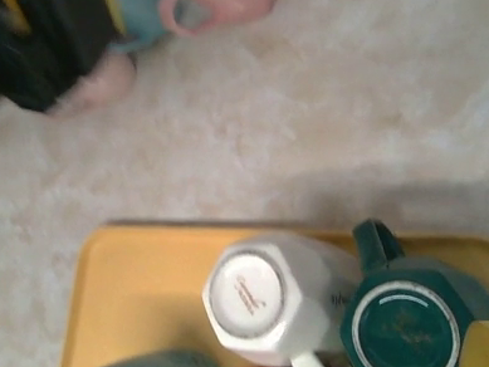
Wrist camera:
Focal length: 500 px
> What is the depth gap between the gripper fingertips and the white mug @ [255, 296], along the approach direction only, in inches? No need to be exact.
6 inches along the approach axis.
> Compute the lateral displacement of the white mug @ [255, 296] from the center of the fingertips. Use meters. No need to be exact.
My estimate is 0.02 meters right.
